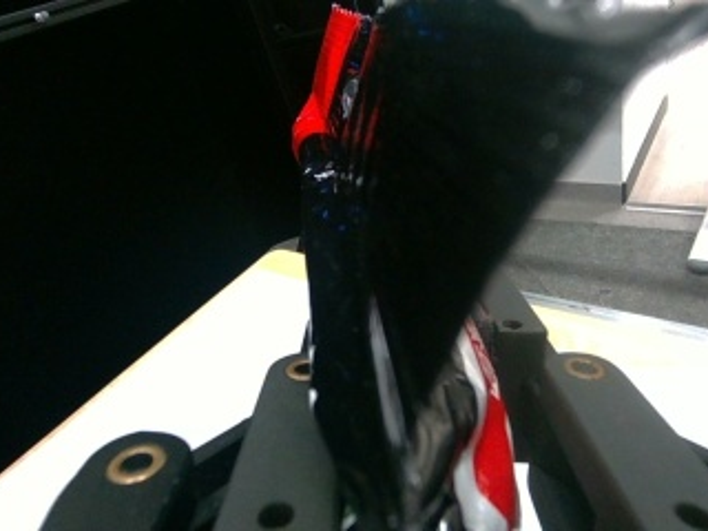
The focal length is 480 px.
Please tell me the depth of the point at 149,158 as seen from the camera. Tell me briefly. About 1146 millimeters from the camera.
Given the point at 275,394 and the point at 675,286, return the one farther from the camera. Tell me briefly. The point at 675,286 is further away.
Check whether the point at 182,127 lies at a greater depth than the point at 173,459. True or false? true
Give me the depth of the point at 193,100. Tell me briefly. Roughly 1199 millimeters from the viewpoint.
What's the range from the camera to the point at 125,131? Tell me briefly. Looks like 1093 millimeters.
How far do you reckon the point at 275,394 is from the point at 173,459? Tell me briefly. Approximately 16 millimeters.
